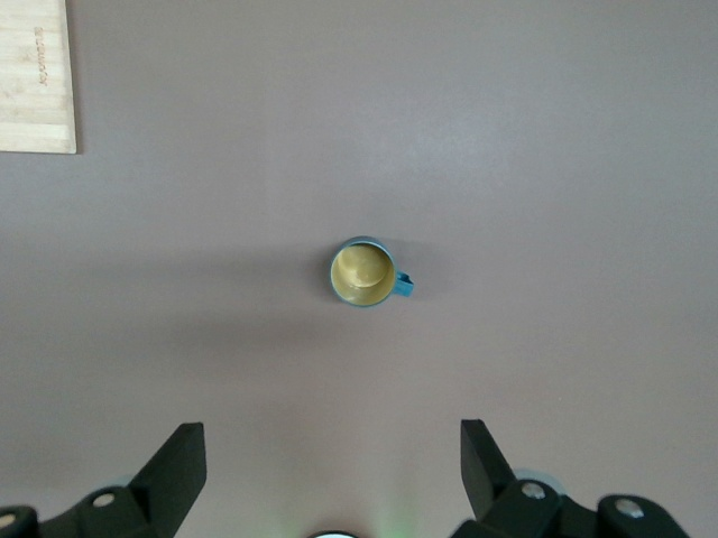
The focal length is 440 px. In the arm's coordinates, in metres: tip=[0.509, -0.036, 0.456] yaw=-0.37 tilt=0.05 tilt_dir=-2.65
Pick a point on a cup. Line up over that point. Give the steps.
Cup: pixel (365, 275)
Spot straight below the gripper: (361, 264)
Gap right in the picture ≈ 0.005 m
Gap up in the picture ≈ -0.015 m
Picture right, in the arm's axes = (cos(yaw), sin(yaw)) = (cos(-0.37), sin(-0.37)) = (0.932, -0.362)
Picture up, in the arm's axes = (-sin(yaw), cos(yaw)) = (0.362, 0.932)
Move = gap right × picture right + gap up × picture up = 0.005 × (0.932, -0.362) + (-0.015) × (0.362, 0.932) = (-0.001, -0.016) m
Goal = tip + move = (0.509, -0.036) + (-0.001, -0.016) = (0.508, -0.052) m
Distance to move = √((-0.001)² + (-0.016)²) = 0.016 m
Already lined up (within 0.02 m)? 0.016 < 0.02, so yes
